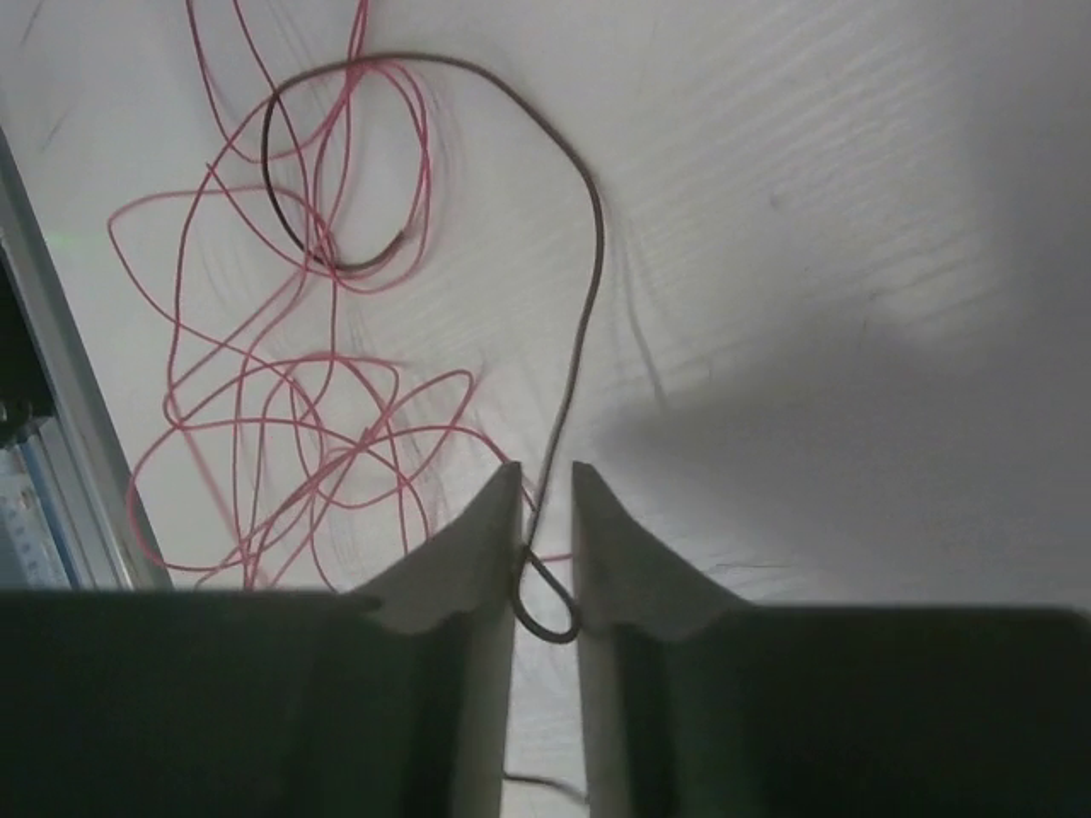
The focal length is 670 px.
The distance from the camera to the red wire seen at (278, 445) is 0.235m.
